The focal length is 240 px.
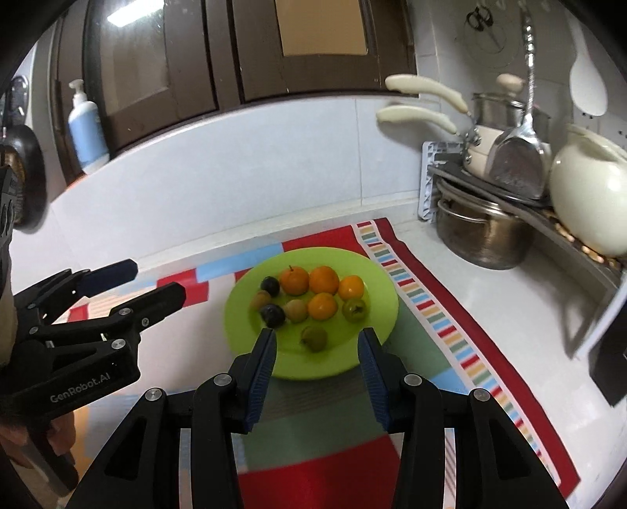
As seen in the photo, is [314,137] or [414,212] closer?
[314,137]

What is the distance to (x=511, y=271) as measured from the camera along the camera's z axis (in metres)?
0.316

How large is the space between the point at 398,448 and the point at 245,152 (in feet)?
1.369

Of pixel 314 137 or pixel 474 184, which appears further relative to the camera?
pixel 314 137

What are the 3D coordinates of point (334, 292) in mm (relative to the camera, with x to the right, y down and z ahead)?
(22, 29, 303)

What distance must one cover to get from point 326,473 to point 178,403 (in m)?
0.166

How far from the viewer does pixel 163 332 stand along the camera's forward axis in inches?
11.74

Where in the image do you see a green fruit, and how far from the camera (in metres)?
[314,338], 0.248 metres

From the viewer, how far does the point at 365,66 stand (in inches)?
13.07

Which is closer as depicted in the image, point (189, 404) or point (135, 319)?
point (189, 404)

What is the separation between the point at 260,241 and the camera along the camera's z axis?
0.403 m

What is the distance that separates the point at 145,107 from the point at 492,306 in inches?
25.21

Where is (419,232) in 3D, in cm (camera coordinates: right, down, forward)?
(19.8, -7.1, 43.3)

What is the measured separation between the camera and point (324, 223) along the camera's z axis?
417mm

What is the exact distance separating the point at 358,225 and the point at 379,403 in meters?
0.374

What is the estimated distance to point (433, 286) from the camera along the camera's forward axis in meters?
0.317

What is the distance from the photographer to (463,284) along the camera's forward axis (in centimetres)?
31.1

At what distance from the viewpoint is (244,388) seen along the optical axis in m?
0.074
